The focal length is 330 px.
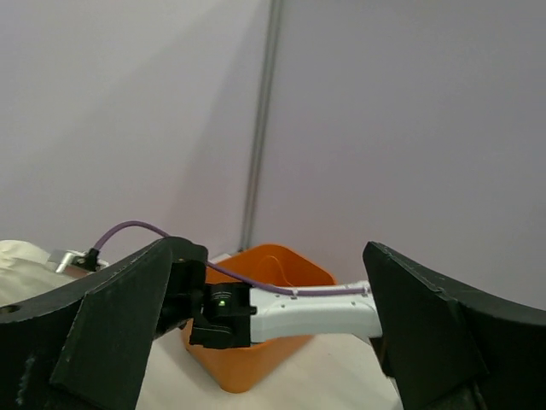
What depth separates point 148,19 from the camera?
2.249 feet

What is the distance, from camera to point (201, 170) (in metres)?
0.97

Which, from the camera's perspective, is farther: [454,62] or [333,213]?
[333,213]

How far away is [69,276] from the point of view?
1.092ft

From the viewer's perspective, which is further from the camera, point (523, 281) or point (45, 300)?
point (523, 281)

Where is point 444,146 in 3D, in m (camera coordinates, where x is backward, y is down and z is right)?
(-0.765, -0.143, 0.395)

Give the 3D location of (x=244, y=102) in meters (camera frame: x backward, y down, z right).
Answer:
(-0.999, -0.316, -0.090)

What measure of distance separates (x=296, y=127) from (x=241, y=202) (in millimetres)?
337

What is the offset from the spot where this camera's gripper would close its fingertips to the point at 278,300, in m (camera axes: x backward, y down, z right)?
(-0.288, 0.102, 0.007)

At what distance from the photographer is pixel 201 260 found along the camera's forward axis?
394 mm

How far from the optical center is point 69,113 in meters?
0.64

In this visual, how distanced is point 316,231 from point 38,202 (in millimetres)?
732

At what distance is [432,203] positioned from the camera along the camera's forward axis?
0.82 meters

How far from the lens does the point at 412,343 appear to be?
103 millimetres

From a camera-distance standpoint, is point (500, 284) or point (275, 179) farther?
point (275, 179)

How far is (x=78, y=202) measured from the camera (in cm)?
72.3

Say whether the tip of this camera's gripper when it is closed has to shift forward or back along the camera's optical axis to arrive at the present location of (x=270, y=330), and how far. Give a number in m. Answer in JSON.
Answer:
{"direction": "forward", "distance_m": 0.274}

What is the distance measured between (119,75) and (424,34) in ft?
2.18

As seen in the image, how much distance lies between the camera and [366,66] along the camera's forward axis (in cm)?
83.0

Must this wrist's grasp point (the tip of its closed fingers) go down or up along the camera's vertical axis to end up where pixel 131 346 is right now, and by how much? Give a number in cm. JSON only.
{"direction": "down", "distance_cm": 2.5}

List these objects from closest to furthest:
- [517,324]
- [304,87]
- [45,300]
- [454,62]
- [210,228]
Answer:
1. [517,324]
2. [45,300]
3. [454,62]
4. [304,87]
5. [210,228]

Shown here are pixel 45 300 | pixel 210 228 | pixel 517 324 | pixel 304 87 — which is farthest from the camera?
pixel 210 228

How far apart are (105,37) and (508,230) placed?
3.056ft

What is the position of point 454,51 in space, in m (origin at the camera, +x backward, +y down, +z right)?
(-0.705, -0.335, 0.386)

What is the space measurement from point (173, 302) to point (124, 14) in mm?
578

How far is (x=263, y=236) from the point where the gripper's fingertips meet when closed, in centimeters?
107.8

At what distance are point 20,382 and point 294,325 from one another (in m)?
0.39
